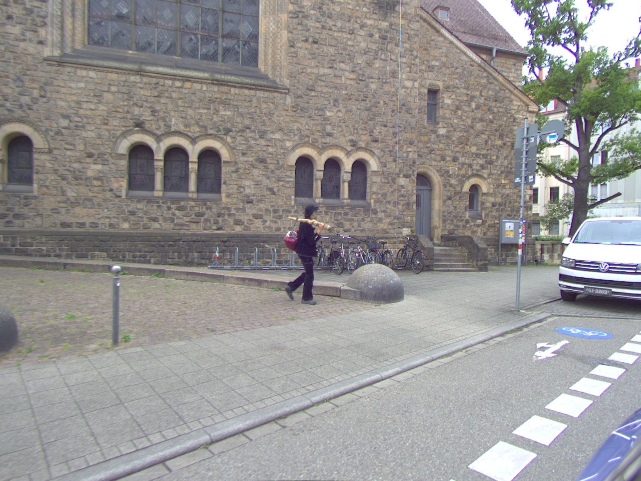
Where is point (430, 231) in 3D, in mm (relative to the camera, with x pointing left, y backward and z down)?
(-4534, -16684, -349)

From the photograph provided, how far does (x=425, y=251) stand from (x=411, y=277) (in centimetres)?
227

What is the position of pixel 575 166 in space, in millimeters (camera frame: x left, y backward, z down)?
(-23884, -38223, -6728)

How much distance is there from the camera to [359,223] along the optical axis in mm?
14265

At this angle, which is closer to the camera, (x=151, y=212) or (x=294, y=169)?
(x=151, y=212)

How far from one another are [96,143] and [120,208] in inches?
77.1

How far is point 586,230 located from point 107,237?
12791 mm

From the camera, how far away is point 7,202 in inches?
427

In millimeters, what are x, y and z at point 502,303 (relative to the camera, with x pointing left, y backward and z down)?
(-3793, -8488, 1257)

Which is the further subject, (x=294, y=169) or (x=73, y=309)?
(x=294, y=169)

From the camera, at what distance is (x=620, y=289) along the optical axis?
26.5ft

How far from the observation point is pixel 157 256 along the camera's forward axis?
1206 centimetres

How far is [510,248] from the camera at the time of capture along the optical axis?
57.6ft

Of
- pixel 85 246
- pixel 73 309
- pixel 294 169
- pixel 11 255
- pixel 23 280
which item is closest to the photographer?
pixel 73 309

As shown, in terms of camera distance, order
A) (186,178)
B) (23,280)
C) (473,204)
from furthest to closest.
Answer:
(473,204)
(186,178)
(23,280)

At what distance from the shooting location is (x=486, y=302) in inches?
333

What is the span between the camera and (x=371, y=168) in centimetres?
1445

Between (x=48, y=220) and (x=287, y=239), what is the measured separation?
26.6 feet

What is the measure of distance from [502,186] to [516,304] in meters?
10.6

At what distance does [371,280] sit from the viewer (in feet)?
27.4

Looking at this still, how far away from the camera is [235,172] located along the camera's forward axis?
12.8 metres

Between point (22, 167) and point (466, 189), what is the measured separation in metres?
15.9

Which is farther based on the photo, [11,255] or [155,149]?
[155,149]
